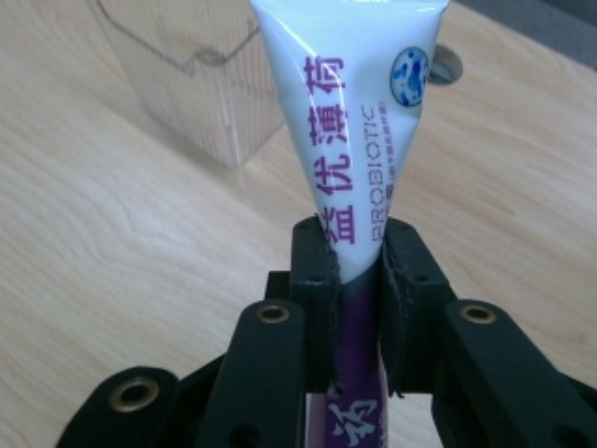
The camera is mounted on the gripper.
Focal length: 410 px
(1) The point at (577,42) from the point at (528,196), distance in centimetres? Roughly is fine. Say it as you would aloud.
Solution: one hundred thirty-three centimetres
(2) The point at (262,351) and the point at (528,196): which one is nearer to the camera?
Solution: the point at (262,351)
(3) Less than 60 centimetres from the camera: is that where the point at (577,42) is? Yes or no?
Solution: no
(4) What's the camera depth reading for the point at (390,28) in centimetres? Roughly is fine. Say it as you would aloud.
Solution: eight centimetres
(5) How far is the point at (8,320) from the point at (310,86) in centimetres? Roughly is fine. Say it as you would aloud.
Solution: twenty-six centimetres
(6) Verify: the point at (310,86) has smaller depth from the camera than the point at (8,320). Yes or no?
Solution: yes
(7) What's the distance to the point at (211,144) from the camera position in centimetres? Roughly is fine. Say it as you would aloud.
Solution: twenty-eight centimetres
